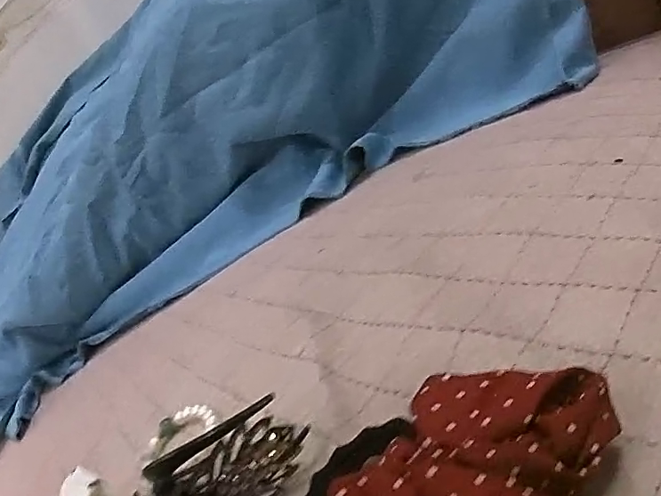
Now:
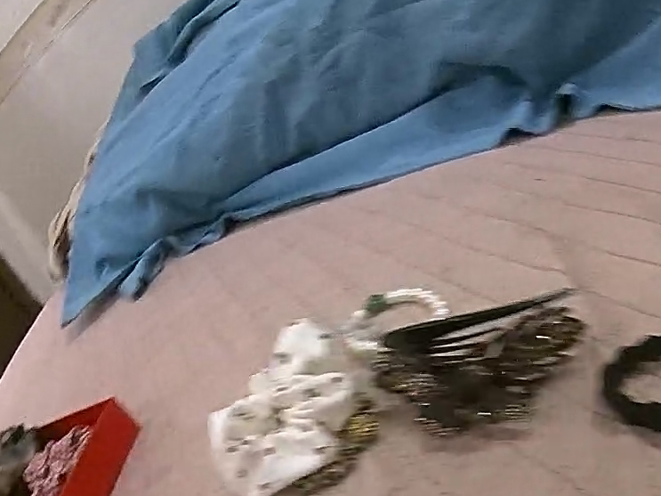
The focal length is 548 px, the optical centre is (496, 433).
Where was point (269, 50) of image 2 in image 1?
[85, 171]
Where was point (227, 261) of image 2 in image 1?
[83, 391]
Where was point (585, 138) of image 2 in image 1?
[377, 189]
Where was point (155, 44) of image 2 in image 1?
[11, 174]
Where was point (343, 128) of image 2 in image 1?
[165, 233]
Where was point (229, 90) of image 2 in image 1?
[61, 217]
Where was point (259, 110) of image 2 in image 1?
[87, 233]
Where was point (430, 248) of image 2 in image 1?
[218, 354]
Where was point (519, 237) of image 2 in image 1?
[290, 324]
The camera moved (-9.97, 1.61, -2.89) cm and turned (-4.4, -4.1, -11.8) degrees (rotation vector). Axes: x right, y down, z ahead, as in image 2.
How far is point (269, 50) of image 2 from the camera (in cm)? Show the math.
Match in image 1: (85, 171)
Lens distortion: too large to triangulate
Depth by eye ≈ 45.4 cm
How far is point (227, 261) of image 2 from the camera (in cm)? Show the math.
Match in image 1: (83, 391)
Lens distortion: too large to triangulate
Depth by eye ≈ 50.8 cm
